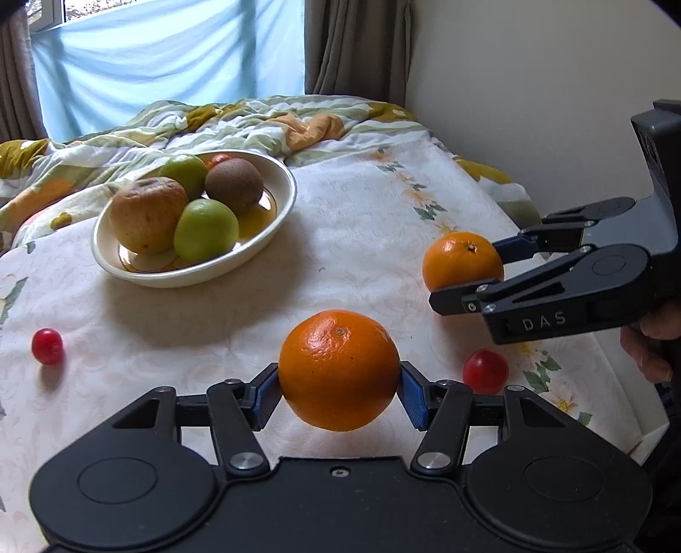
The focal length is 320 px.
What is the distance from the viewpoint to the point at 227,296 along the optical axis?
0.222 m

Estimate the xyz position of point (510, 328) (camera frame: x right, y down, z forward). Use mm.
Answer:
(80, 15, 134)

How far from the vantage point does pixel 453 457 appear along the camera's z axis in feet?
0.203

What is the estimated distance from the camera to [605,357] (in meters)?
0.191

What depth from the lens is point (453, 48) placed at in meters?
0.772

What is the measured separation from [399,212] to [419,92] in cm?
108.3

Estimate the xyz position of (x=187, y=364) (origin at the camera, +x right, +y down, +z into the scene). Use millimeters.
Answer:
(-99, 44, 186)

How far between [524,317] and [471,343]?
8.9cm

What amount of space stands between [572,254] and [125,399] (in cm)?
27.8

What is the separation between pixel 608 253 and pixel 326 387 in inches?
5.98

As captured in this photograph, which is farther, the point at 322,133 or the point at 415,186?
the point at 322,133

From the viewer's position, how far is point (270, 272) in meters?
0.239

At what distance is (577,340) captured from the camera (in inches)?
8.10

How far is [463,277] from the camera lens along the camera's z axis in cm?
19.7

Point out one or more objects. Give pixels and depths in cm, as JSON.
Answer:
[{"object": "kiwi", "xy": [233, 184], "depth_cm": 25.4}, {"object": "brownish apple", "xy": [147, 215], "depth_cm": 19.7}, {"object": "flowered cloth", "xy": [362, 238], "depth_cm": 27.2}, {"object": "cream bowl", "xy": [280, 221], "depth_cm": 22.8}]

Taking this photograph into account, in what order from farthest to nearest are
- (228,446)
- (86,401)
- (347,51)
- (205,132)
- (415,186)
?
(347,51) → (205,132) → (415,186) → (86,401) → (228,446)

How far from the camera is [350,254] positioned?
0.844 feet

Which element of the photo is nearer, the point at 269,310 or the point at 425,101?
the point at 269,310
